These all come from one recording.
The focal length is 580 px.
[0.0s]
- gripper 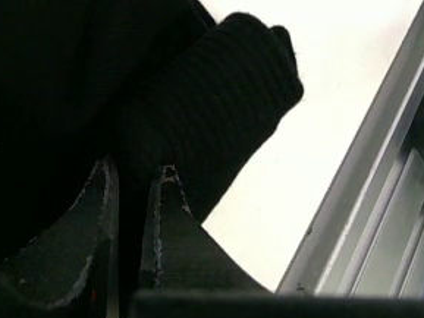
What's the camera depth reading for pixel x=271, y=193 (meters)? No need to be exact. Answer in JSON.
{"value_m": 0.21}
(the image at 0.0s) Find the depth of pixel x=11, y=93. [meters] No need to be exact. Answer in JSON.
{"value_m": 0.14}
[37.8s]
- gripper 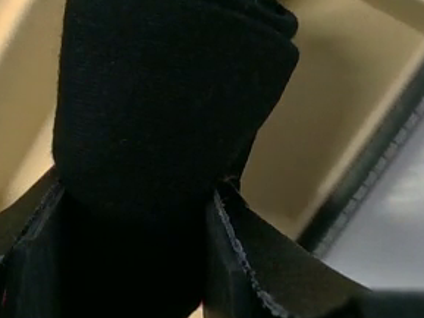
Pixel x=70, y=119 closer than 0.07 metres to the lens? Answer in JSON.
{"value": false}
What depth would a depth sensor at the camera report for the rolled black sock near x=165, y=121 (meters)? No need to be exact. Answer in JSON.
{"value_m": 0.11}
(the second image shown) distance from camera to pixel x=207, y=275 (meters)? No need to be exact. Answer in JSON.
{"value_m": 0.13}
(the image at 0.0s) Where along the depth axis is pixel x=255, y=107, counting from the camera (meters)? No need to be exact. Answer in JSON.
{"value_m": 0.16}
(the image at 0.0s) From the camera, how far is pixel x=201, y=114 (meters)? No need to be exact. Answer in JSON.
{"value_m": 0.15}
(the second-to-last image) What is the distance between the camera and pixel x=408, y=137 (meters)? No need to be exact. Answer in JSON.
{"value_m": 0.28}
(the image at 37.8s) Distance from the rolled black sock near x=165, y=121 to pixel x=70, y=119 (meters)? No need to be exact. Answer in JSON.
{"value_m": 0.02}
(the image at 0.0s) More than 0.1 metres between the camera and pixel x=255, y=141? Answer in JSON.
{"value": true}
